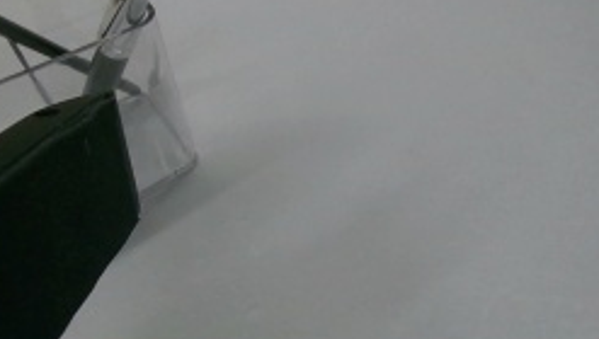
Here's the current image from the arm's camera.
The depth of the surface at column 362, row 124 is 26.4 centimeters.
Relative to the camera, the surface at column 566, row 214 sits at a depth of 23.0 centimeters.
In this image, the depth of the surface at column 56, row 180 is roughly 7.4 centimeters.
